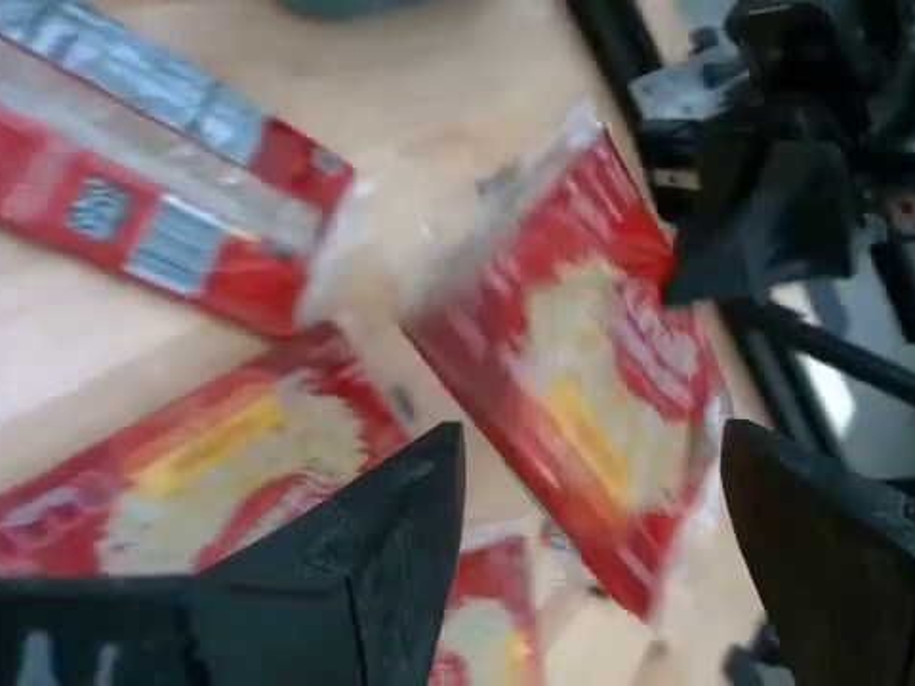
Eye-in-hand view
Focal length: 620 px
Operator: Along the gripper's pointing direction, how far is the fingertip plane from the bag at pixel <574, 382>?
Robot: 9.7 centimetres
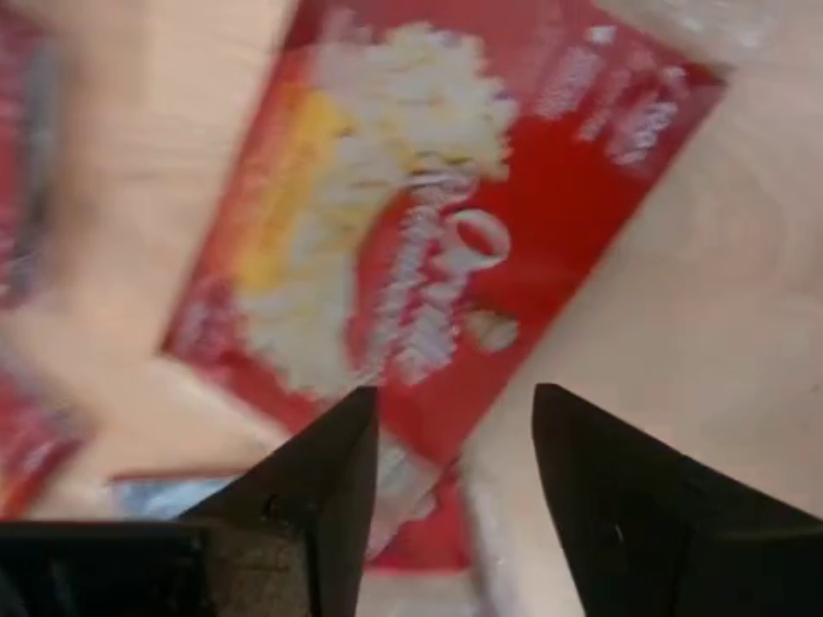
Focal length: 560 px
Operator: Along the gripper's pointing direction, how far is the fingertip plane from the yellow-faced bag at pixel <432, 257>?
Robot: 5.3 centimetres
